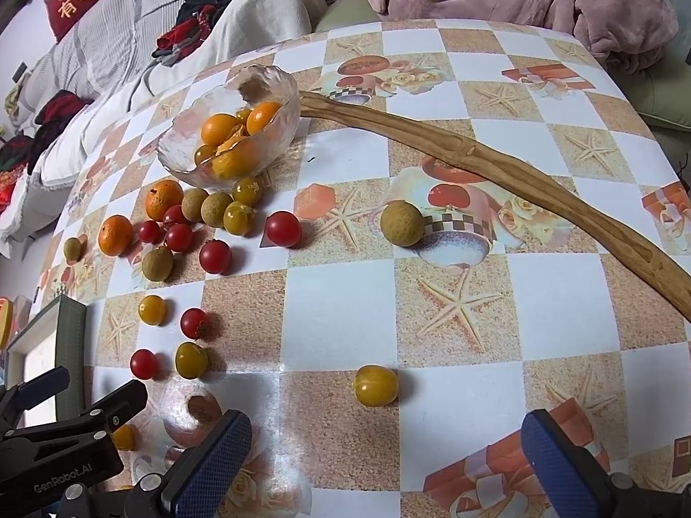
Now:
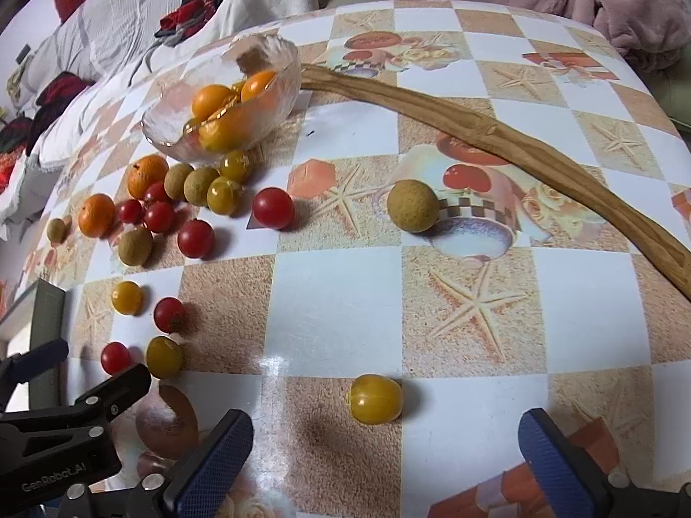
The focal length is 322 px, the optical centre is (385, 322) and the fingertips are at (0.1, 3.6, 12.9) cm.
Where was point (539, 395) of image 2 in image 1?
[516, 379]
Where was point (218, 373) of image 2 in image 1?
[240, 372]
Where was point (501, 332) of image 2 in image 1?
[480, 327]
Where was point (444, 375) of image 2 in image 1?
[433, 364]
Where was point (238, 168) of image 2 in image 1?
[249, 193]
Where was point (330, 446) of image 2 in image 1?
[340, 428]
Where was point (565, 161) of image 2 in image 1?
[537, 175]
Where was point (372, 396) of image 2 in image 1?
[373, 382]
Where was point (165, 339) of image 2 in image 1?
[192, 344]
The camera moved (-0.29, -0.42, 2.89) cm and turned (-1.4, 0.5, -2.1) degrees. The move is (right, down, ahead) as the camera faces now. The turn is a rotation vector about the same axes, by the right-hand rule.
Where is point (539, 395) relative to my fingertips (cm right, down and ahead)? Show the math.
Match in image 1: (516, 379)
Lens distortion: too large to triangulate
Depth by eye ≈ 13.0 cm
Right of the camera ≈ 6.9 cm
Down from the camera ≈ 3.3 cm
Offset = (right, down, depth) - fingertips = (6.9, 3.3, 13.0) - (0.1, 3.6, 12.9) = (6.8, -0.3, 0.1) cm
Is that point where the fingertips would close? no
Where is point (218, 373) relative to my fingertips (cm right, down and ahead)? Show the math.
Match in image 1: (240, 372)
Lens distortion: too large to triangulate
Depth by eye ≈ 14.7 cm
Right of the camera ≈ -8.5 cm
Down from the camera ≈ 2.6 cm
Offset = (right, down, depth) - fingertips = (-8.5, 2.6, 14.7) - (0.1, 3.6, 12.9) = (-8.6, -1.0, 1.8) cm
Is that point where the fingertips would close? no
